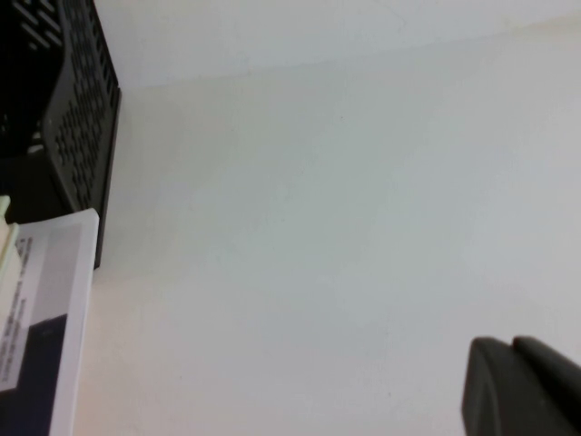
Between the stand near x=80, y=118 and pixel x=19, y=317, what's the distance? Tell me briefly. Around 7.0 inches, point to point.
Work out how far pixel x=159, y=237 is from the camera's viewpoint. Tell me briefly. Depth: 15.4 inches.
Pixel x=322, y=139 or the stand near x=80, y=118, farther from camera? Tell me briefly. Probably pixel x=322, y=139.
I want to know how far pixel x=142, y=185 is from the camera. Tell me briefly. Looks like 17.3 inches.
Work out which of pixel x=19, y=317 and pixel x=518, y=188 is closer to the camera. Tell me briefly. Pixel x=19, y=317.
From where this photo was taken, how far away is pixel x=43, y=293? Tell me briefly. Approximately 11.4 inches.
